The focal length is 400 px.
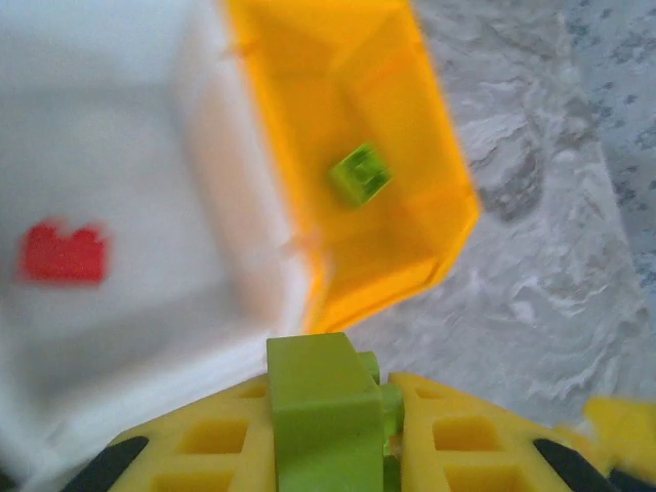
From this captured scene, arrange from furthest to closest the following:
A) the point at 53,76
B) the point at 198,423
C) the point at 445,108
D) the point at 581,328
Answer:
the point at 581,328 → the point at 445,108 → the point at 53,76 → the point at 198,423

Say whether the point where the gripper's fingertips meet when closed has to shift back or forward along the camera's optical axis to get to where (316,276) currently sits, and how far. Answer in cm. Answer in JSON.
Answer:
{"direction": "forward", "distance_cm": 8.5}

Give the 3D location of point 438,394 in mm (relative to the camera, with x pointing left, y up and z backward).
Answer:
(-21, -29, -78)

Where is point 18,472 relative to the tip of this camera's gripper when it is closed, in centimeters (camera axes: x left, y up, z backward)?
(11.7, -4.8, -5.4)

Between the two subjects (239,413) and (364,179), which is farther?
(364,179)

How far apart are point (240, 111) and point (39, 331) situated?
0.14m

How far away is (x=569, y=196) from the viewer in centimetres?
43.4

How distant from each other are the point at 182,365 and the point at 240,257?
64mm

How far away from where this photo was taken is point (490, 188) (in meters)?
0.37

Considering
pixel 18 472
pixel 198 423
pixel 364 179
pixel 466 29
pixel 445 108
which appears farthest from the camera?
pixel 466 29

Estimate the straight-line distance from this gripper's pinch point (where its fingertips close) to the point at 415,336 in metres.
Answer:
0.22

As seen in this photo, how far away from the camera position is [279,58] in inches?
9.60

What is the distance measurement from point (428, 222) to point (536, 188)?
0.21m

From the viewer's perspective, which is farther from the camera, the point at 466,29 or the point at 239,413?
the point at 466,29

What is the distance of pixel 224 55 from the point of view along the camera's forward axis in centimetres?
17.1

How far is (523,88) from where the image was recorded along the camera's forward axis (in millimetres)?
419

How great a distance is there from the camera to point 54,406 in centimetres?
16.2

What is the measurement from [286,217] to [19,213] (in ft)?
0.42

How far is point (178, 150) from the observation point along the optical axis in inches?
9.06

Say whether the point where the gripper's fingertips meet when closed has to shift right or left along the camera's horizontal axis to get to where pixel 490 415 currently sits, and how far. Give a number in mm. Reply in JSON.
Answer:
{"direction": "right", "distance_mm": 26}

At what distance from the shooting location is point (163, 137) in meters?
0.23

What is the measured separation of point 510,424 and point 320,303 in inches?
5.22

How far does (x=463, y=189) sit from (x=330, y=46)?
4.77 inches

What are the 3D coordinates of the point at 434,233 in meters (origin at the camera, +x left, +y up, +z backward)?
(-0.065, 0.009, -0.260)

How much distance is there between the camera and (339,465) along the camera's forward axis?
7.1 cm

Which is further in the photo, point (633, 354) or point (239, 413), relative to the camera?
point (633, 354)

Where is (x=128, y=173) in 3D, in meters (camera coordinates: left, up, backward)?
(0.110, 0.039, -0.215)
